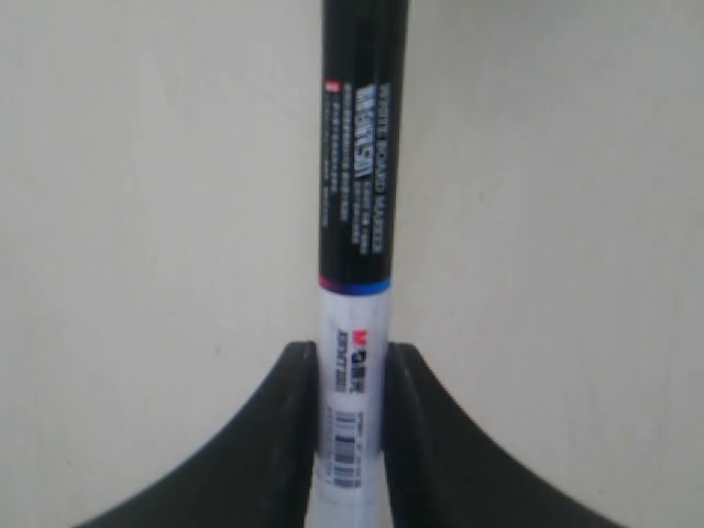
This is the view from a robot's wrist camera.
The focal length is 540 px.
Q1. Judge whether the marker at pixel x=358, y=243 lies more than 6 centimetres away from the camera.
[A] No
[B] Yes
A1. B

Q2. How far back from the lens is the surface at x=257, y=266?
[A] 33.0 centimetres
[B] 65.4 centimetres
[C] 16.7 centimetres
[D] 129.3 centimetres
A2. C

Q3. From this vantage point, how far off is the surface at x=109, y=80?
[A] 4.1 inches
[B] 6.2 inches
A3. B

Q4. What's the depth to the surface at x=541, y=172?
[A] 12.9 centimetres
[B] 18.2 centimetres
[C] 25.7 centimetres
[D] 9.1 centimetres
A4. A

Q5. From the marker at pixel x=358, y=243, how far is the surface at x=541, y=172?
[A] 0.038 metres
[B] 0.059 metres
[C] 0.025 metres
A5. B

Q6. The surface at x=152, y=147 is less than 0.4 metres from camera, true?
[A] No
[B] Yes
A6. B

